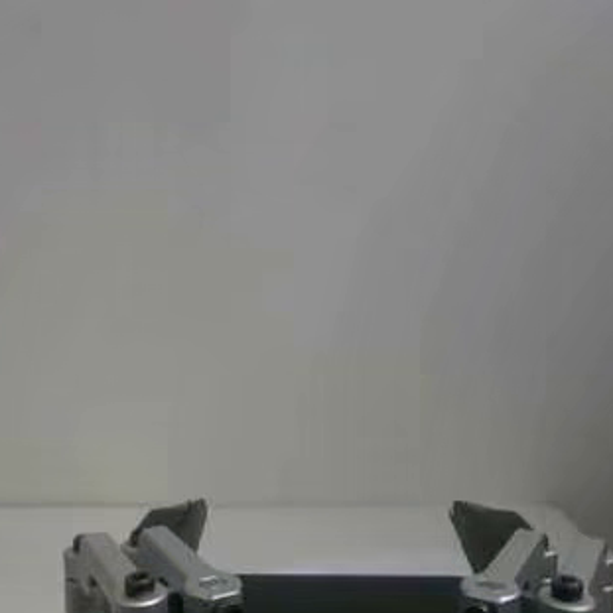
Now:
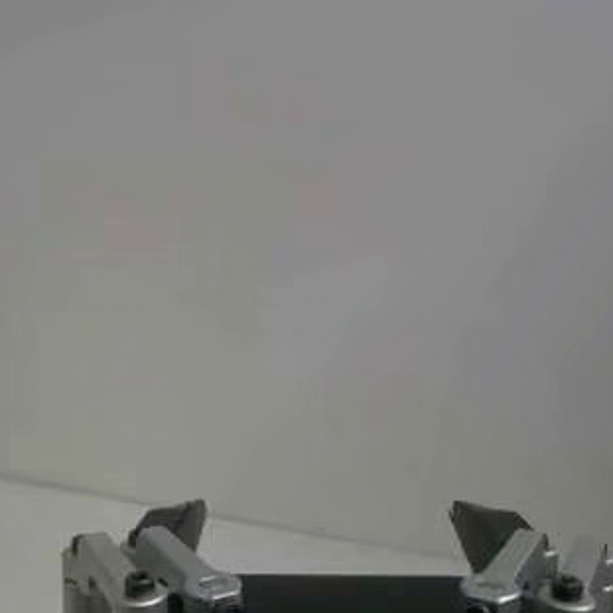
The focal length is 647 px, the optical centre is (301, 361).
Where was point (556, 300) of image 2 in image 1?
[445, 283]
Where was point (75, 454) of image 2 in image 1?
[65, 475]
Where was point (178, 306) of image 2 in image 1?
[133, 336]
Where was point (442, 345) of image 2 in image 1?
[359, 335]
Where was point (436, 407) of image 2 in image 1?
[362, 386]
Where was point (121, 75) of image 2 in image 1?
[52, 147]
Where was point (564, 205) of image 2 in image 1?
[438, 206]
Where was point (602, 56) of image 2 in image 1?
[448, 80]
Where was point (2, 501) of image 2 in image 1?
[9, 526]
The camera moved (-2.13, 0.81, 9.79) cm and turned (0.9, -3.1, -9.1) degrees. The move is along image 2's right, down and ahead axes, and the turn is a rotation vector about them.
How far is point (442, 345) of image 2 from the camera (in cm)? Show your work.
In image 1: (359, 335)
Lens distortion: small
With the camera's turn undone = (359, 335) rotated by (-0.9, 3.1, 9.1) degrees = (397, 357)
Shift in x = 397 - 442 = -45 px
Pixels from centre = 397 - 301 = 96 px
Depth = (focal length * move right - pixels from centre * move ahead) / shift = (647 * (-2.13) - 96 * 9.79) / (-45) = (-1378.11 - 939.84) / (-45) = -2317.95 / (-45) = 51.5 cm
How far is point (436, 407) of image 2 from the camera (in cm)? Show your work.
In image 1: (362, 386)
Lens distortion: small
With the camera's turn undone = (362, 386) rotated by (-0.9, 3.1, 9.1) degrees = (392, 409)
Shift in x = 392 - 436 = -44 px
Pixels from centre = 392 - 301 = 91 px
Depth = (focal length * move right - pixels from centre * move ahead) / shift = (647 * (-2.13) - 91 * 9.79) / (-44) = (-1378.11 - 890.89) / (-44) = -2269 / (-44) = 51.6 cm
